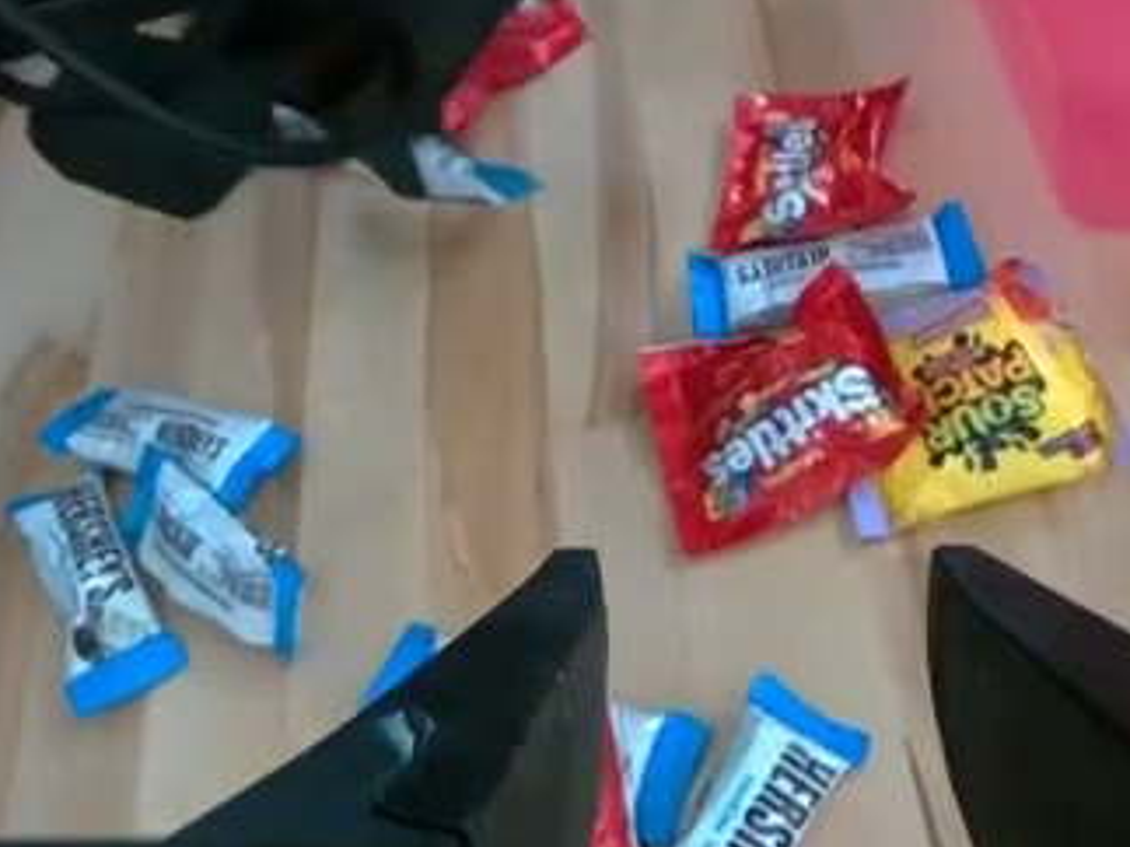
Give me the width of the red packet located at column 781, row 407, please. Measure in cm. Leave out the unit. 7.5
